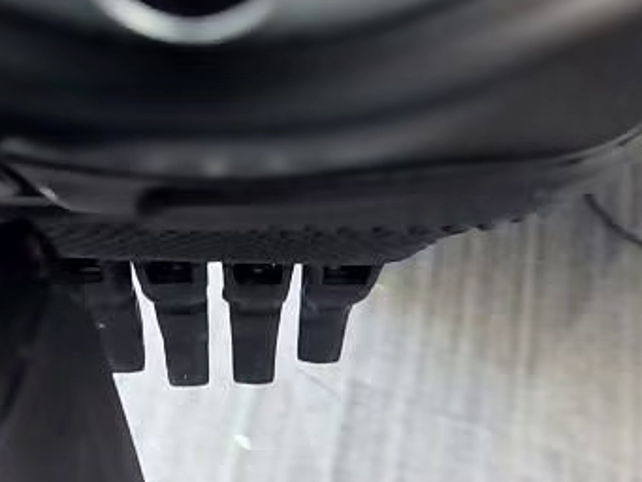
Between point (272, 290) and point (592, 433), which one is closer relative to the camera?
point (272, 290)

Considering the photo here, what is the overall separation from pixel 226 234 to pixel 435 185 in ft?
0.097

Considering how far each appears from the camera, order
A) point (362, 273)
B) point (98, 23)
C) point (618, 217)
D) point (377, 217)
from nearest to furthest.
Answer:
1. point (98, 23)
2. point (377, 217)
3. point (362, 273)
4. point (618, 217)

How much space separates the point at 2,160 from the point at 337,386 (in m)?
0.641

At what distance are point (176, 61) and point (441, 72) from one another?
0.026m

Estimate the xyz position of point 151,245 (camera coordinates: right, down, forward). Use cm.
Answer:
(-2.4, 0.1, 8.0)

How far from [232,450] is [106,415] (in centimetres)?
57.3

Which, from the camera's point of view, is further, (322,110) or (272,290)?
(272,290)

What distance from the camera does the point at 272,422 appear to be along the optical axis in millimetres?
626

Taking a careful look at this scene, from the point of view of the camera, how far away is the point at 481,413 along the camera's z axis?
71.5 cm

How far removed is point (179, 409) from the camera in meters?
0.602

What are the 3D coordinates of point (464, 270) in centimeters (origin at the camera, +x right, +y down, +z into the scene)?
(18.9, 4.2, 79.2)

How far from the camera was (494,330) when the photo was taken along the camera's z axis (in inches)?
30.29

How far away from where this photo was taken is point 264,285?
0.130 m

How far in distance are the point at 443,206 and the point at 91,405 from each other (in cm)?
5.2

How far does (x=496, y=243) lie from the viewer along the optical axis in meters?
0.824

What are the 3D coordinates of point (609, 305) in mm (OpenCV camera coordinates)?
(399, 95, 849)

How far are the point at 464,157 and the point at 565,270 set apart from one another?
843 mm

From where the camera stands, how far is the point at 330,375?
667mm

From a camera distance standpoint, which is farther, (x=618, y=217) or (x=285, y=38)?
(x=618, y=217)

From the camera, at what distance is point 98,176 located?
0.059 metres

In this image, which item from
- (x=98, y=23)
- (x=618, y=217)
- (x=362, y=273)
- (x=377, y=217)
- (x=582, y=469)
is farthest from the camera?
(x=618, y=217)

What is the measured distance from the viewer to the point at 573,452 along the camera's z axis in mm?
739
